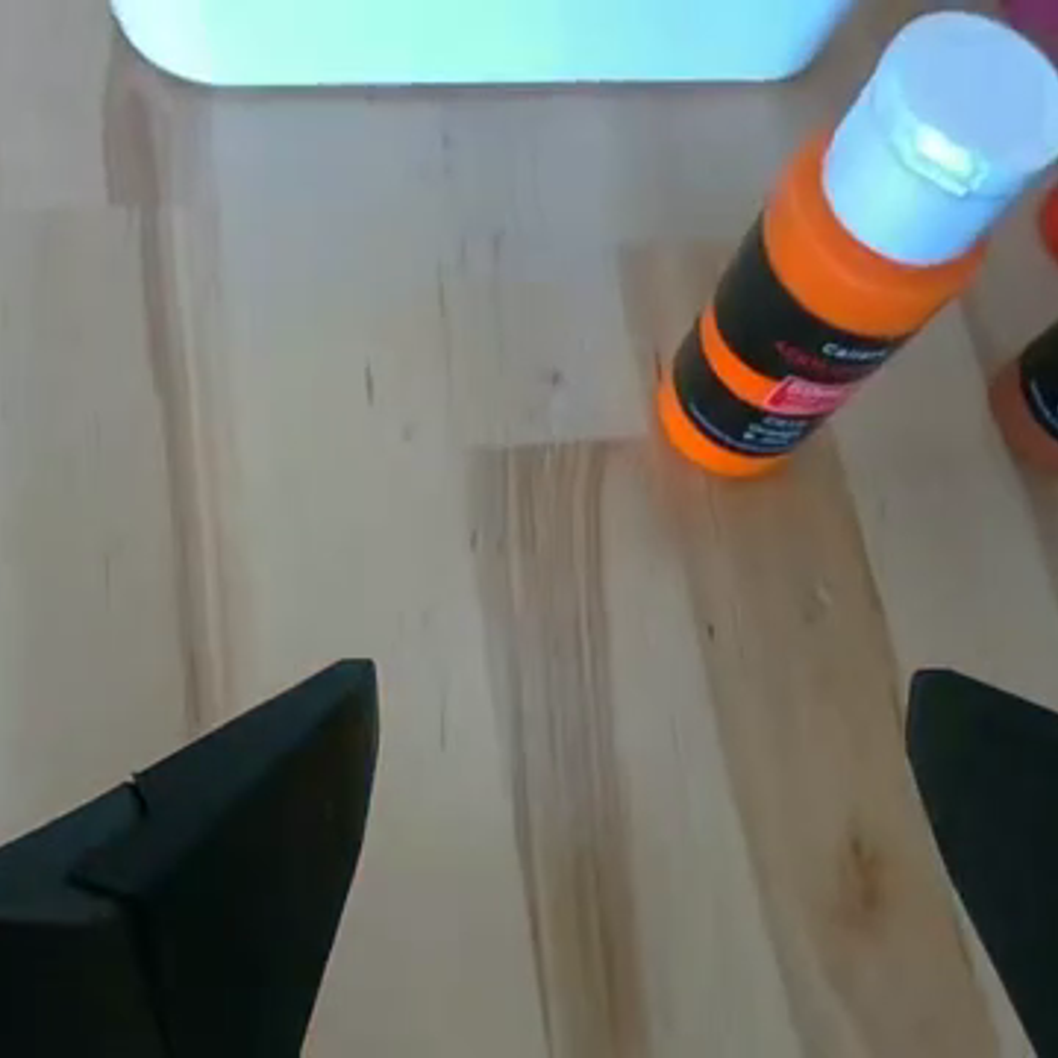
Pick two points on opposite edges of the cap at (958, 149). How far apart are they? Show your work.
Actual span ≈ 2.5 cm
Endpoints: (863, 91), (1023, 190)
Apparent span = √((1023 - 863)² + (190 - 91)²) = 188 px
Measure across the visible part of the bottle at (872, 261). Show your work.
Actual span ≈ 3.1 cm
Endpoints: (779, 183), (932, 312)
Apparent span = √((932 - 779)² + (312 - 183)²) = 200 px
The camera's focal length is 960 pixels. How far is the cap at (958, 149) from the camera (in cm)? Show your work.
Distance from the camera = focal length · actual span / apparent span = 960 · 2.5 / 188 = 12.8 cm
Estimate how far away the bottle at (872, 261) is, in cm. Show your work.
Distance from the camera = focal length · actual span / apparent span = 960 · 3.1 / 200 = 14.9 cm
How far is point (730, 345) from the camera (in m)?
0.172
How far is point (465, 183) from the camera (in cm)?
22.0
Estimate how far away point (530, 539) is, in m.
0.196
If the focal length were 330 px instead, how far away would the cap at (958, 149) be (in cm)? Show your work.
Distance from the camera = focal length · actual span / apparent span = 330 · 2.5 / 188 = 4.4 cm
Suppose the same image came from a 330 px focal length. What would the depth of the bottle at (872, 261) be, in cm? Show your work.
Distance from the camera = focal length · actual span / apparent span = 330 · 3.1 / 200 = 5.1 cm
